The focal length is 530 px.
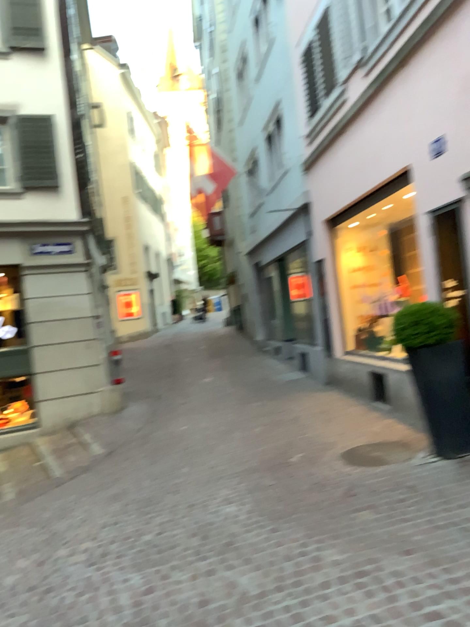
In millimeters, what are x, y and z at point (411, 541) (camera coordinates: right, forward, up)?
(1060, 3137, -1401)

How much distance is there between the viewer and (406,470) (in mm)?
4387

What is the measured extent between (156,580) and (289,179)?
302 cm

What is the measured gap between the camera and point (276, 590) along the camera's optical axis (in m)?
2.88

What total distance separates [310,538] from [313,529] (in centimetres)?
14

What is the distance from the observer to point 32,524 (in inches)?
191

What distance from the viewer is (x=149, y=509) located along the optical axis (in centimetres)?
455

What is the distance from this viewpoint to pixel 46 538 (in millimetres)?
4418

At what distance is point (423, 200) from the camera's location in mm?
4535

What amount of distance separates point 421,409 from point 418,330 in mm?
704

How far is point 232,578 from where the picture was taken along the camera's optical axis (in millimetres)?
3113

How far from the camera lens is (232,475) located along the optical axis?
16.3 feet

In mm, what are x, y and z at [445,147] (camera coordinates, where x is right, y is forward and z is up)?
(1708, 4238, 1288)

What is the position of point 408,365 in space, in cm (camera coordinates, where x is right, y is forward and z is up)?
(155, 466, -52)

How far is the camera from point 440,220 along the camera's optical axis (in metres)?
4.54
